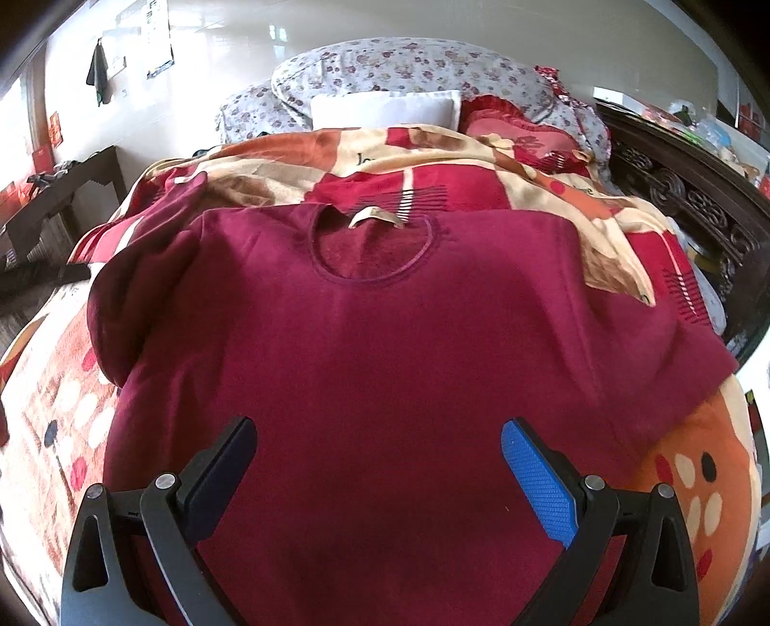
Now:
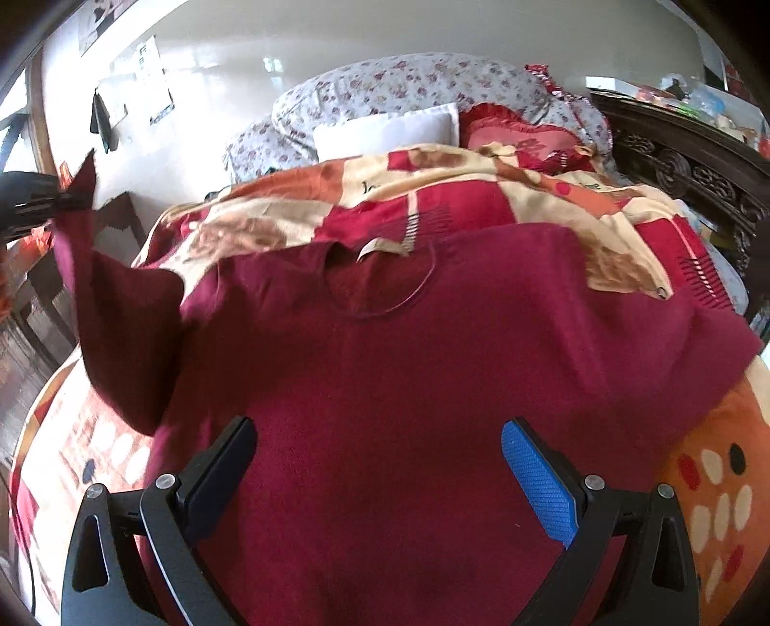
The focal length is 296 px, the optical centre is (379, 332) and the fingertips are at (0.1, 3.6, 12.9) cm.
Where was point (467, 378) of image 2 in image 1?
[459, 356]
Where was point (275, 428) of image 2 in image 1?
[253, 391]
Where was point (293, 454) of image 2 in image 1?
[273, 421]
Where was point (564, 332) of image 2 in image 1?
[558, 323]
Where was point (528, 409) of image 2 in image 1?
[520, 395]
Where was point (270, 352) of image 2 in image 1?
[252, 309]
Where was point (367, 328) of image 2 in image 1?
[358, 293]
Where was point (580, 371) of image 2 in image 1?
[571, 365]
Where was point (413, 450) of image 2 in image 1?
[402, 426]
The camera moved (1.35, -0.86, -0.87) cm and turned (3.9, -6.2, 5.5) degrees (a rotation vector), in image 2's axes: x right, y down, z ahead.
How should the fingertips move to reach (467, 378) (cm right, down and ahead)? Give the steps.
In image 1: (459, 356)
Lens distortion: small
With the camera's turn undone = (459, 356) rotated by (-3.9, 6.2, -5.5) degrees = (498, 368)
Shift in x = 498 - 467 = 31 px
Pixels from centre = 498 - 379 = 119 px
Depth = (focal length * move right - pixels from centre * move ahead) / shift = (296 * 1.35 - 119 * (-0.87)) / 31 = (399.6 - (-103.53)) / 31 = 503.13 / 31 = 16.2 cm
Right of the camera ≈ 5.0 cm
Down from the camera ≈ 2.7 cm
Offset = (right, down, depth) - fingertips = (5.0, 2.7, 16.2) - (0.1, 3.6, 12.9) = (4.9, -0.9, 3.3) cm
Would the fingertips close on that exact spot? no
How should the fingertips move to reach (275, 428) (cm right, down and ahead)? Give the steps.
In image 1: (253, 391)
Lens distortion: small
With the camera's turn undone = (253, 391) rotated by (-3.9, 6.2, -5.5) degrees = (294, 420)
Shift in x = 294 - 275 = 19 px
Pixels from centre = 294 - 379 = -85 px
Depth = (focal length * move right - pixels from centre * move ahead) / shift = (296 * 1.35 - (-85) * (-0.87)) / 19 = (399.6 - 73.95) / 19 = 325.65 / 19 = 17.1 cm
Right of the camera ≈ -6.6 cm
Down from the camera ≈ 6.1 cm
Offset = (right, down, depth) - fingertips = (-6.6, 6.1, 17.1) - (0.1, 3.6, 12.9) = (-6.7, 2.5, 4.2) cm
Would the fingertips close on that exact spot? no
